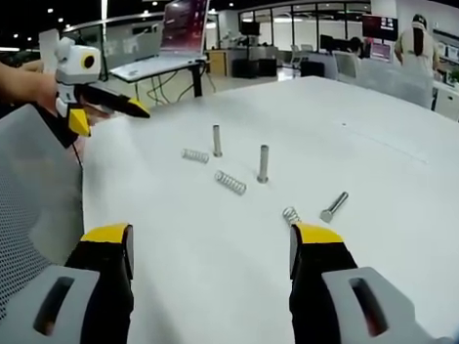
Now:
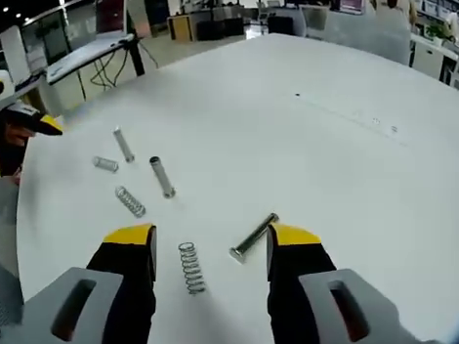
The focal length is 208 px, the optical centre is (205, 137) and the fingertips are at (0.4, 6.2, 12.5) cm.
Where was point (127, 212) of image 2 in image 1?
[225, 191]
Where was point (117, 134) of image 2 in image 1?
[215, 128]
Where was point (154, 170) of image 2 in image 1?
[261, 155]
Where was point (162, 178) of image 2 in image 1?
[263, 164]
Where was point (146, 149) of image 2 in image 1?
[230, 149]
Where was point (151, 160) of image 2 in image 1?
[260, 147]
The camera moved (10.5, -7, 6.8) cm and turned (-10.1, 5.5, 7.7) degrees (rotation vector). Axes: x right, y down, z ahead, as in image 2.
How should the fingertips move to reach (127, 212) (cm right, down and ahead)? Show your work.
In image 1: (225, 191)
Lens distortion: too large to triangulate
Estimated depth ~ 23.2 cm
Right of the camera ~ -9.6 cm
Down from the camera ~ 9.2 cm
From the fingertips = (right, down, depth) - fingertips = (-9.6, 9.2, 23.2) - (0.4, 6.2, 12.5) = (-10.0, 3.0, 10.7) cm
Between the fingers? no
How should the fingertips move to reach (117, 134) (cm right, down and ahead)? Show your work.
In image 1: (215, 128)
Lens distortion: too large to triangulate
Estimated depth ~ 28.0 cm
Right of the camera ~ -12.6 cm
Down from the camera ~ -0.5 cm
From the fingertips = (right, down, depth) - fingertips = (-12.6, -0.5, 28.0) - (0.4, 6.2, 12.5) = (-13.0, -6.7, 15.5) cm
Between the fingers? no
